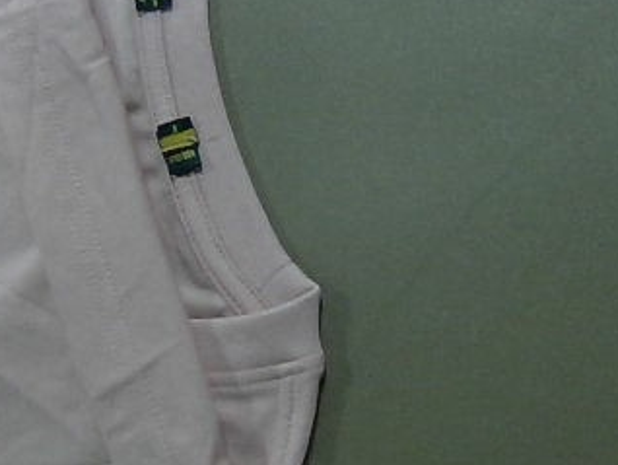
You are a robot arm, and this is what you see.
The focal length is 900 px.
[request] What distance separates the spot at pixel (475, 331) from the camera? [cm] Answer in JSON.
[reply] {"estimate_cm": 25.7}
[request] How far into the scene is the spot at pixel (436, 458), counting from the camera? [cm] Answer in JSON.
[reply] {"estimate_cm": 25.4}
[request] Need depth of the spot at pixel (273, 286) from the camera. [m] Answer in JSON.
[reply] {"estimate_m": 0.269}
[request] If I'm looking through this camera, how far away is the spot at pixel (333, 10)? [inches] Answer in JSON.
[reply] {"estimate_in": 11.0}
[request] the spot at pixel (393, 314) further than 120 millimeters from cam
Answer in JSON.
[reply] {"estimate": true}
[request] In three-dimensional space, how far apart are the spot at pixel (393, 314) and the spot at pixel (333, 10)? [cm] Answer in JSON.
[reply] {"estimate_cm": 9.6}
